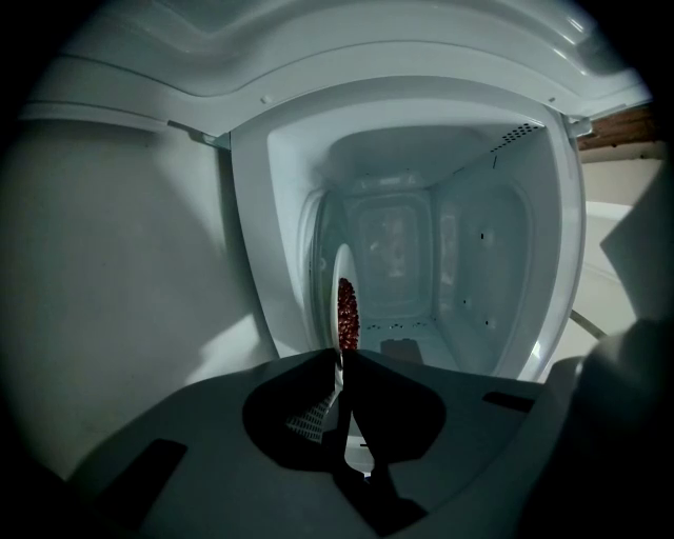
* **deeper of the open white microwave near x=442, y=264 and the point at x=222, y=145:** The open white microwave near x=442, y=264
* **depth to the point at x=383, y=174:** 23 centimeters
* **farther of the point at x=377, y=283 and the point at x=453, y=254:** The point at x=377, y=283
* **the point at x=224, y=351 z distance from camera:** 8 centimeters
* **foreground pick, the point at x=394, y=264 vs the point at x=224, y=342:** The point at x=224, y=342
